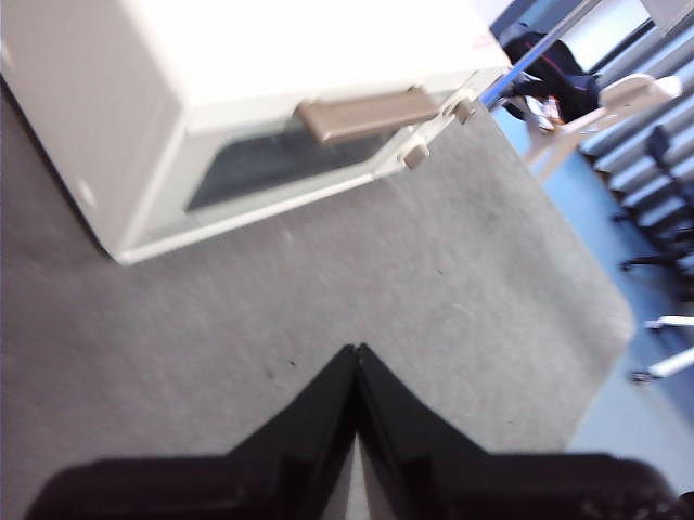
Q1. If the gripper moves 10cm in the direction it points, is it still short of the oven located at (270, 65), or not? Answer in JSON.
A1. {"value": true}

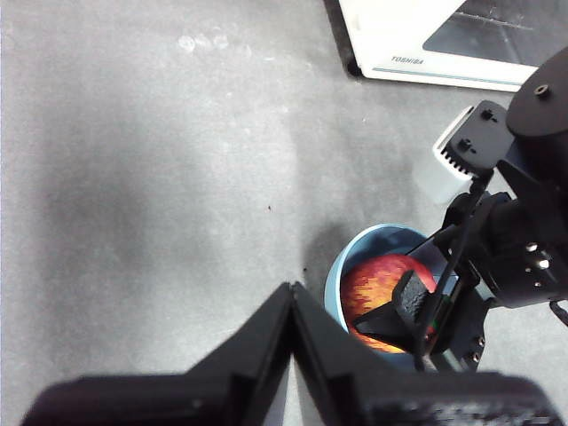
Q2. If the gripper moves 30cm in the direction it points, is it still short of the apple located at (381, 285), or not? Answer in JSON.
A2. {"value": false}

